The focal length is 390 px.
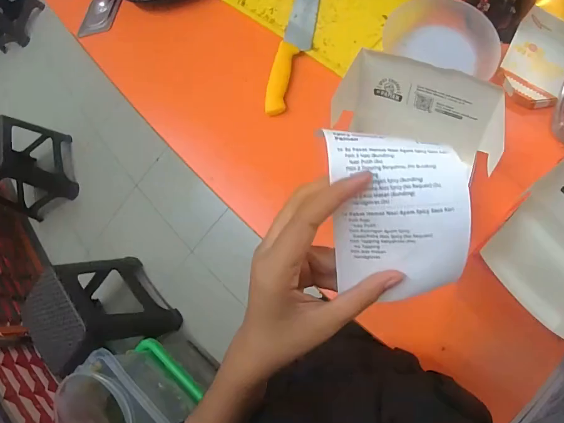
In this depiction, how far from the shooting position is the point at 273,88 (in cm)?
59.4

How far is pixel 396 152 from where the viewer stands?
0.674 ft

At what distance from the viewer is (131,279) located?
4.711 feet

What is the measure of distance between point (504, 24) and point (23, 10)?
2.941 meters

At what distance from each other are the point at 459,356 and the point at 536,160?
0.544 m

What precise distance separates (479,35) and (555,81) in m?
0.143

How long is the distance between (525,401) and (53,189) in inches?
78.16

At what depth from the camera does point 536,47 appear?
0.481 metres

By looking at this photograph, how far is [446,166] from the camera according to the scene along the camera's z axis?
0.667ft

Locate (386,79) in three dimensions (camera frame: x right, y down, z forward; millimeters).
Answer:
(128, -165, 449)

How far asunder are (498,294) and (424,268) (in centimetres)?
32.9

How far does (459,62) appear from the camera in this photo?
50.4 centimetres

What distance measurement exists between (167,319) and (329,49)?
45.84 inches

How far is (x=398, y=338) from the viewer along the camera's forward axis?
19.80 inches

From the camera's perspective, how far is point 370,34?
592 mm

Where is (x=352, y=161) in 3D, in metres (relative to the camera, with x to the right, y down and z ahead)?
(0.037, -0.027, 0.202)

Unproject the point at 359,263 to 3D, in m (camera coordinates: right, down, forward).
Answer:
(0.045, 0.031, 0.224)

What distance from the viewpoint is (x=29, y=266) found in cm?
135.4
